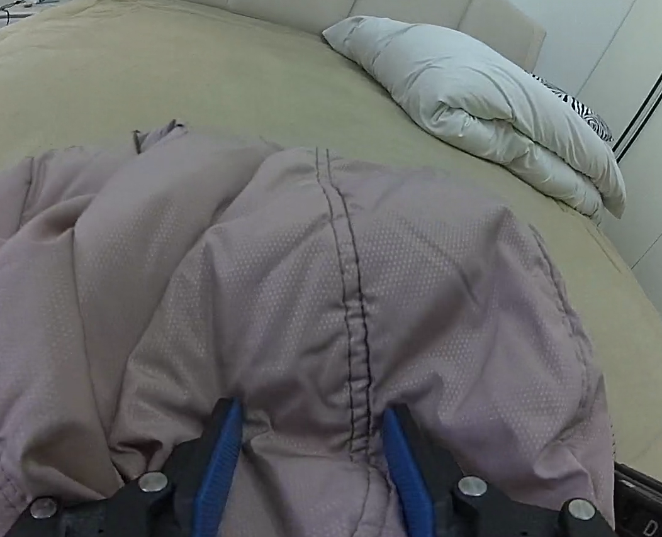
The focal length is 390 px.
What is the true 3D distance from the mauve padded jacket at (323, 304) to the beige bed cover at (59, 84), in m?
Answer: About 0.464 m
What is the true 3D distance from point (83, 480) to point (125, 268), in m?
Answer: About 0.067 m
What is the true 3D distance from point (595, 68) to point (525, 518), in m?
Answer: About 2.530 m
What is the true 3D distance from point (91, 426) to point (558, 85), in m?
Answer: About 2.375 m
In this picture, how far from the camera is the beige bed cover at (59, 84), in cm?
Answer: About 34.4 cm
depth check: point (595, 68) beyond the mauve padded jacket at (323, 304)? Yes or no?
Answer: Yes
